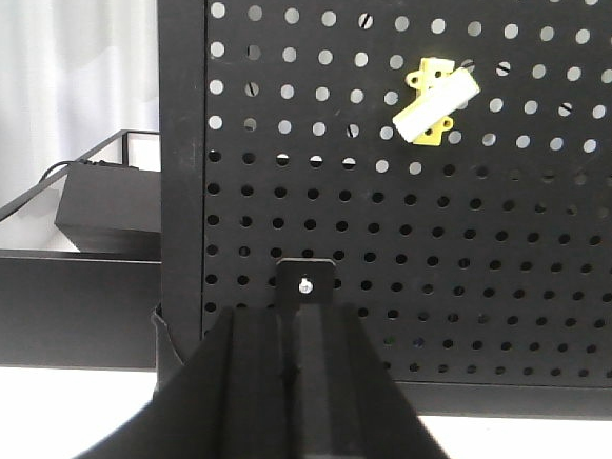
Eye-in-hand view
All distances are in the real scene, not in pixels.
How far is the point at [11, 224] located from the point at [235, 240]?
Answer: ~195 mm
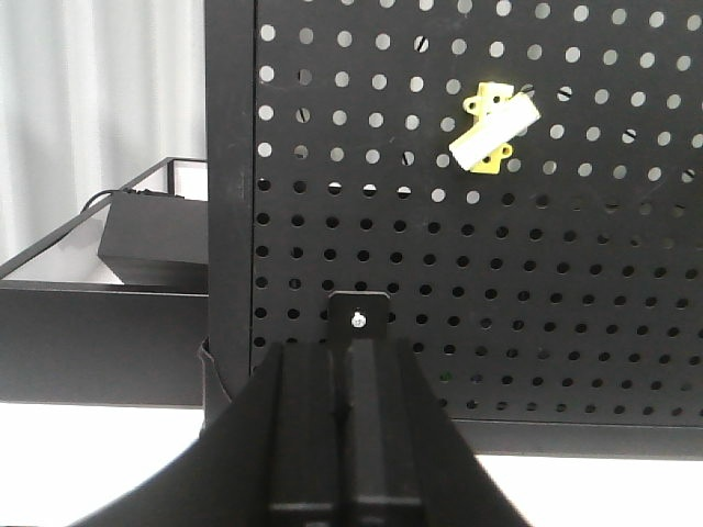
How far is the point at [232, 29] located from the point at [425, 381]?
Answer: ~176 mm
